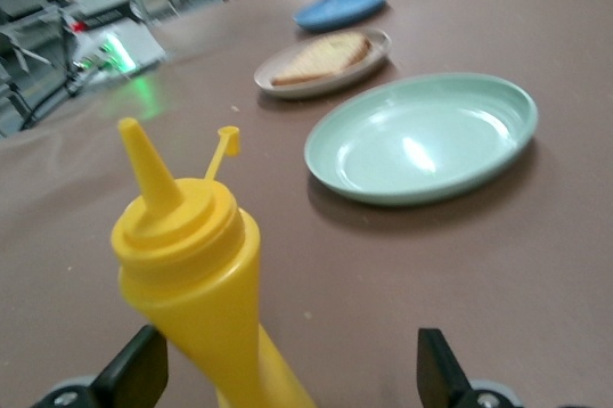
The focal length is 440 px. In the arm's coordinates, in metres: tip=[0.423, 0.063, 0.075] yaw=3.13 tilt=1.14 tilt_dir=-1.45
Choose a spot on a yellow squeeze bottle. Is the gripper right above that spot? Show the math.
Yellow squeeze bottle: at (184, 241)
Going straight down, the gripper lands at: (296, 337)
Gap right in the picture ≈ -0.007 m
Gap up in the picture ≈ -0.016 m (measured parallel to the ground, though from here the point appears above the landing spot)
Picture right, in the arm's axes = (cos(yaw), sin(yaw)) = (cos(3.13), sin(3.13)) = (-1.000, 0.012)
Picture up, in the arm's axes = (-sin(yaw), cos(yaw)) = (-0.012, -1.000)
Move = gap right * picture right + gap up * picture up = -0.007 * (-1.000, 0.012) + (-0.016) * (-0.012, -1.000) = (0.007, 0.016) m
Target = tip + move = (0.423, 0.063) + (0.007, 0.016) = (0.430, 0.079) m
Length of the move = sqrt(0.007^2 + 0.016^2) = 0.017 m
Lined up (within 0.02 m)? 0.017 < 0.02, so yes
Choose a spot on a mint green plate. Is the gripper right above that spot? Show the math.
Mint green plate: at (419, 140)
Going straight down, the gripper lands at: (296, 337)
Gap right in the picture ≈ 0.082 m
Gap up in the picture ≈ 0.252 m
Picture right, in the arm's axes = (cos(yaw), sin(yaw)) = (cos(3.13), sin(3.13)) = (-1.000, 0.012)
Picture up, in the arm's axes = (-sin(yaw), cos(yaw)) = (-0.012, -1.000)
Move = gap right * picture right + gap up * picture up = 0.082 * (-1.000, 0.012) + 0.252 * (-0.012, -1.000) = (-0.085, -0.251) m
Target = tip + move = (0.423, 0.063) + (-0.085, -0.251) = (0.338, -0.188) m
Length of the move = sqrt((-0.085)^2 + (-0.251)^2) = 0.265 m
Lined up (within 0.02 m)? 0.265 >= 0.02, so no
